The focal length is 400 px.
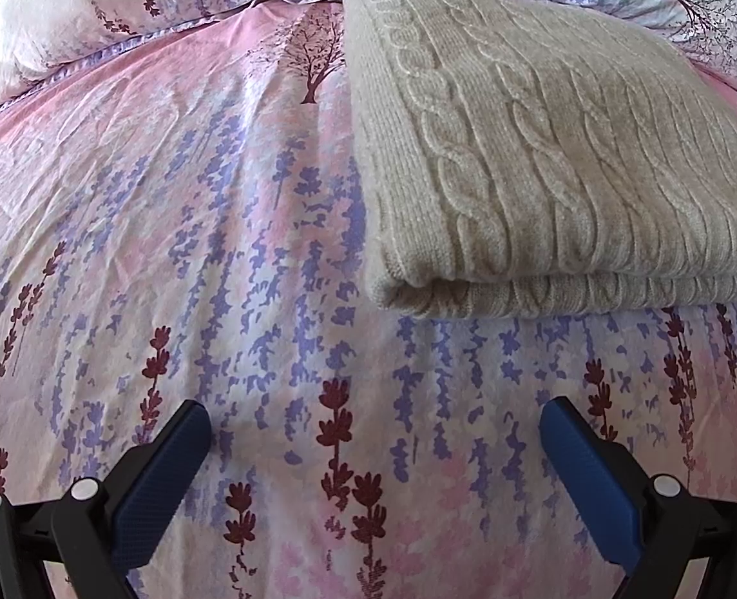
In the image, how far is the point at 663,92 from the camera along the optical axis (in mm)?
116

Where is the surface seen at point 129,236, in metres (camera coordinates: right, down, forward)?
(-0.103, -0.027, 0.147)

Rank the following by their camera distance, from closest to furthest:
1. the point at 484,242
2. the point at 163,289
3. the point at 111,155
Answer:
the point at 484,242 → the point at 163,289 → the point at 111,155

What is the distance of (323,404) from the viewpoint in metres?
0.108

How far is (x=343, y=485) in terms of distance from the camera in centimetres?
9.8

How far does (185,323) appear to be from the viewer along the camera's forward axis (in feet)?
0.420

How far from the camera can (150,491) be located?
0.238 feet

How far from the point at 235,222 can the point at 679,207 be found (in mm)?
163

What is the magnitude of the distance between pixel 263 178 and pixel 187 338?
0.070 meters

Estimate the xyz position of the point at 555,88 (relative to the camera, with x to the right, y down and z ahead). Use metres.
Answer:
(0.061, -0.070, 0.107)

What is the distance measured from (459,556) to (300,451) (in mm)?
53

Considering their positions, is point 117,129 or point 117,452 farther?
point 117,129

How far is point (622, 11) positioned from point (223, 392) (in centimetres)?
39.6

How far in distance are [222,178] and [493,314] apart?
12.5cm

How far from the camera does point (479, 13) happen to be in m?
0.135

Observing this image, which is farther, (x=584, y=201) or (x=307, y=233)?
(x=307, y=233)

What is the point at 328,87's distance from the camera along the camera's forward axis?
186mm

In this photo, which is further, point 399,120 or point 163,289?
point 163,289

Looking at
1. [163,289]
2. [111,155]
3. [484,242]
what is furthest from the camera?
[111,155]

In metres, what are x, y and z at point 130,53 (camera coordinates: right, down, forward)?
(-0.198, -0.201, 0.237)

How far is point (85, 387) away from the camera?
0.117 m

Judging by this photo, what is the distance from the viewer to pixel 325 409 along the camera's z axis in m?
0.108

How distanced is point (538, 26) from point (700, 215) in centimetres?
10.6
